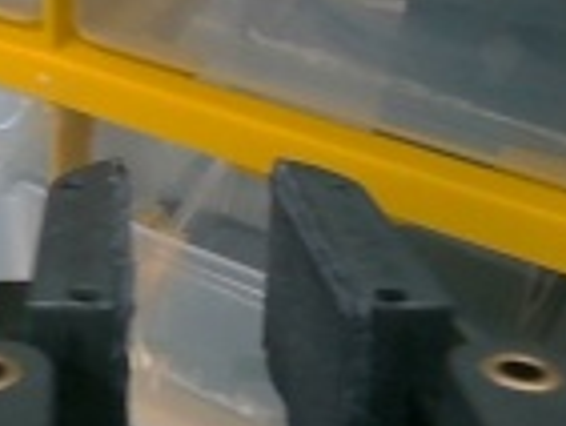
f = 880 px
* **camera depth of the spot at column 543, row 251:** 16.2 centimeters
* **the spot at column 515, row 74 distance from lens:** 15.2 centimeters
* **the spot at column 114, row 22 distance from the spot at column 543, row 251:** 9.1 centimeters
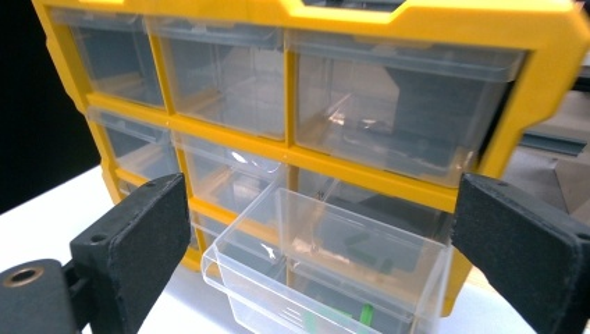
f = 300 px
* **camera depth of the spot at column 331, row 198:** 22.9 centimeters
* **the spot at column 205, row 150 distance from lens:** 25.9 centimeters
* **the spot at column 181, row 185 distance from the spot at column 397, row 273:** 15.8 centimeters
